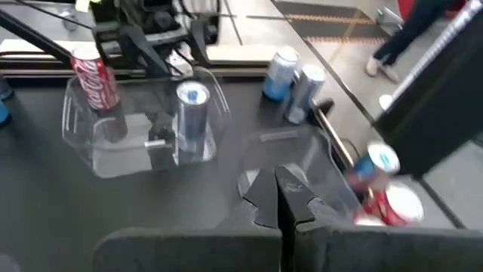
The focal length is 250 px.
Carrying the blue-topped can at (376,165) to the red can at (96,76) means a horizontal move to the left in the frame.
In this photo, the way the blue-topped can at (376,165) must go, left or right, to reach the blue-tabbed can at (192,91) is left.
The way the blue-topped can at (376,165) must go, vertically in the frame, to land at the blue-tabbed can at (192,91) is up.
Looking at the image, the red can at (96,76) is positioned relative to the blue-topped can at (376,165) in this vertical direction: up.
